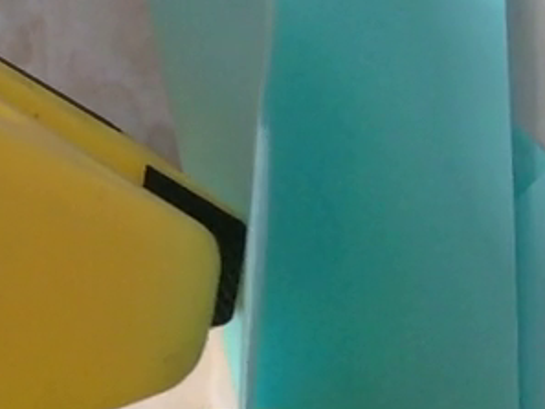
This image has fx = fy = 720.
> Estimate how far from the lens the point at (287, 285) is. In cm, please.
Around 10.7 cm.
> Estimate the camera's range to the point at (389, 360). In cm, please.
Around 9.4 cm.
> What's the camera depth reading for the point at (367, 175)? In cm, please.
Around 10.1 cm.
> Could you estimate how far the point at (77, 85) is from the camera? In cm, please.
Around 15.3 cm.
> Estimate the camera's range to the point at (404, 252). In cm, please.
Around 9.5 cm.
